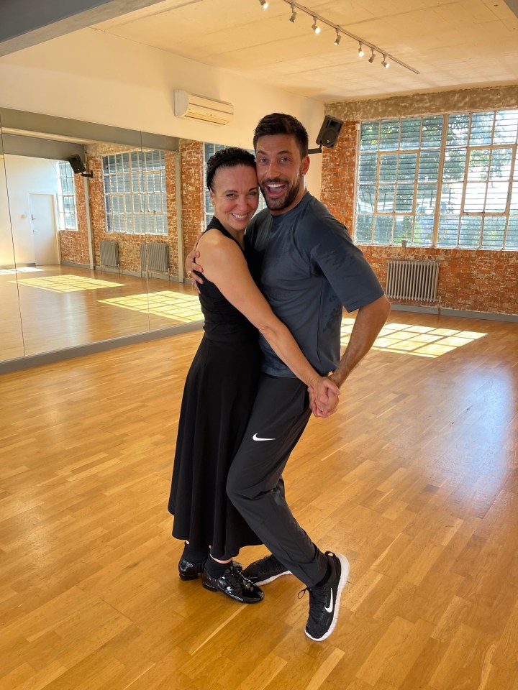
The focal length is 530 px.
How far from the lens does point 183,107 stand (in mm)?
6590

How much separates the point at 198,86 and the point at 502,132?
187 inches

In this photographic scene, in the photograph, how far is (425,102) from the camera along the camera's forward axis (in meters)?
8.67

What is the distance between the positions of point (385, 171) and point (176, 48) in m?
4.47

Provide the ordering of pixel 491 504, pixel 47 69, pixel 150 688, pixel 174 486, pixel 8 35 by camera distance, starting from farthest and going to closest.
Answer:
1. pixel 47 69
2. pixel 8 35
3. pixel 491 504
4. pixel 174 486
5. pixel 150 688

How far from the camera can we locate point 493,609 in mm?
2145

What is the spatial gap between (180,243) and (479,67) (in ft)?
15.4

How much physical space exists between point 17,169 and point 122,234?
1555mm

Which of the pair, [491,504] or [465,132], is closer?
[491,504]

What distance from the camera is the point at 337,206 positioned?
9.91 m

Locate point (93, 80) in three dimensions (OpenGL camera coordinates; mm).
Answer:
(-1775, 2838, -5660)

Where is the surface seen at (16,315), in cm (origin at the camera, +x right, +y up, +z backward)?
(-252, 30, -551)

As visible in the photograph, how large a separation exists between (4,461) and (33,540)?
993 millimetres

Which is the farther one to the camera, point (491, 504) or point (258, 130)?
point (491, 504)

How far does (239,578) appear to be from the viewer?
2.21 meters

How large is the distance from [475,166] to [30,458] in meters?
7.94

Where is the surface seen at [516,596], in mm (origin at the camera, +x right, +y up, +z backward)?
(1081, -1057, -2223)

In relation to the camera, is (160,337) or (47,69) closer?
(47,69)

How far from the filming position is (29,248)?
18.2 feet

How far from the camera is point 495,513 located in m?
2.86

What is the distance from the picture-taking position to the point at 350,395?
4777mm

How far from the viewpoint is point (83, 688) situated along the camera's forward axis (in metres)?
1.74

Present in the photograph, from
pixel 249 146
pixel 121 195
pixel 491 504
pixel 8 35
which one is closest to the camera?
pixel 491 504
